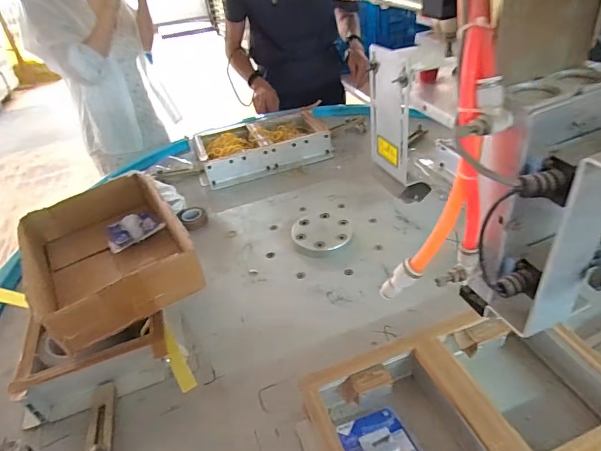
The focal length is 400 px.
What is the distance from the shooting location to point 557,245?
0.788 ft

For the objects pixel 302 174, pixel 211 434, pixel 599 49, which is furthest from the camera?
pixel 302 174

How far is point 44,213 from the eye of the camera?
73.2cm

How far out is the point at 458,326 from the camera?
51.9 cm

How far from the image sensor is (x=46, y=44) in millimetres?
1274

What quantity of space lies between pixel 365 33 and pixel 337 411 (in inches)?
60.33

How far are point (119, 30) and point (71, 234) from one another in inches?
38.03

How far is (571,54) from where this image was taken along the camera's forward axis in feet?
0.842

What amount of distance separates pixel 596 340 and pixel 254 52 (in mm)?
1501

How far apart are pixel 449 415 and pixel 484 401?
0.209 ft

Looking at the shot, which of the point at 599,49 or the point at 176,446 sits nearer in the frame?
the point at 599,49

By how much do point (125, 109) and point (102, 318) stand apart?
1.174 metres

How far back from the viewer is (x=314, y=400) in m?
0.454

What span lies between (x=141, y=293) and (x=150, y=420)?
0.553ft

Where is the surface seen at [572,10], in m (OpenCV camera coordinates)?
(0.163, -0.129, 0.239)

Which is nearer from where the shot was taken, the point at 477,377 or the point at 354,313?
the point at 477,377

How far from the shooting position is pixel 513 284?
0.275m

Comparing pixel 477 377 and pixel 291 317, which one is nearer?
pixel 477 377

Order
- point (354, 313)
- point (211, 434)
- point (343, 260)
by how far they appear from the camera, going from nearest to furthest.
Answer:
point (211, 434), point (354, 313), point (343, 260)

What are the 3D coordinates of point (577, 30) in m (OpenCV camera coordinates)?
(0.172, -0.122, 0.249)

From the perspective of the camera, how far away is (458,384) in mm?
455

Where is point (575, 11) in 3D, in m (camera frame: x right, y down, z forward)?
(0.165, -0.129, 0.240)

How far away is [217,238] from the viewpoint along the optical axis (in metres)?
0.826
